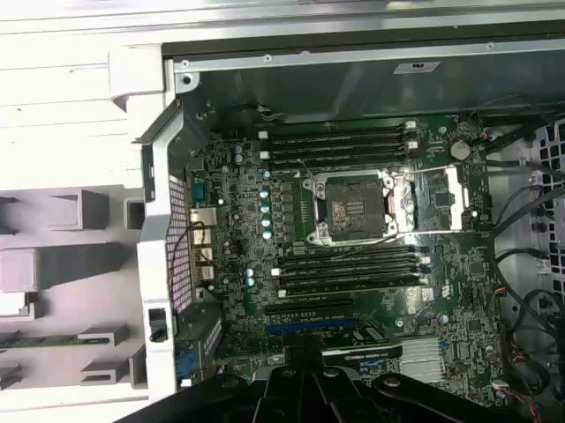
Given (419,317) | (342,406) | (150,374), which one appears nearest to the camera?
(342,406)

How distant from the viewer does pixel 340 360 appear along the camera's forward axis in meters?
0.286

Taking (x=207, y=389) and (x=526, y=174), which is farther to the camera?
(x=526, y=174)

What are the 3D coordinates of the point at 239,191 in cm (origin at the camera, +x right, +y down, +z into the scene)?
(-4.2, -2.6, 35.9)

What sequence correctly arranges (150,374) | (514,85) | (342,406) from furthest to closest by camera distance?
1. (514,85)
2. (150,374)
3. (342,406)

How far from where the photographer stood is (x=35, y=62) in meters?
0.378

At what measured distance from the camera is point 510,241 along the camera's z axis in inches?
14.79

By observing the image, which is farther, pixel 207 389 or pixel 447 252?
pixel 447 252

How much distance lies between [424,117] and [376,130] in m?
0.054

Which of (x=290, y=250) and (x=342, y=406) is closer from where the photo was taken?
(x=342, y=406)

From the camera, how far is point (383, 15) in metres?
0.390

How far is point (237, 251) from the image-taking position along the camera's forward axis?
352 millimetres

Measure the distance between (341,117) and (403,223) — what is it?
0.125 metres

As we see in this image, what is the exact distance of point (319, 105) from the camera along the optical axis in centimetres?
31.3

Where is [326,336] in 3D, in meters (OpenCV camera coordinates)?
(0.041, 0.108, 0.314)

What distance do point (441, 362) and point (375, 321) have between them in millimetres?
79

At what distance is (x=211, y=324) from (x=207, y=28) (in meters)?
0.313

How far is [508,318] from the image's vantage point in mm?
373

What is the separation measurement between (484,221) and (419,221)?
6.8 centimetres

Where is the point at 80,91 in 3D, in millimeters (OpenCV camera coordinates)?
(-218, -137, 377)

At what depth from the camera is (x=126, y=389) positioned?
0.360 meters

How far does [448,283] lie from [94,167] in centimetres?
39.3

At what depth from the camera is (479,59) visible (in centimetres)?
22.6
